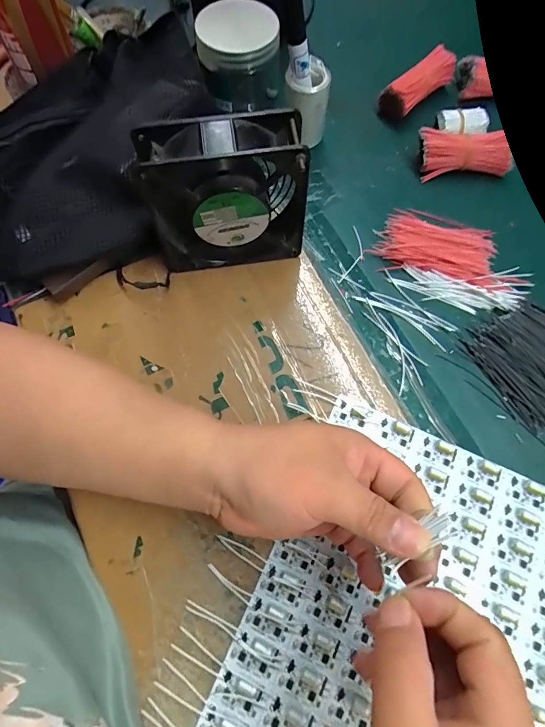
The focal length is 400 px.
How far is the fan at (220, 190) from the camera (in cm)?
32.0
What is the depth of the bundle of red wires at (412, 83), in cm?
43.1
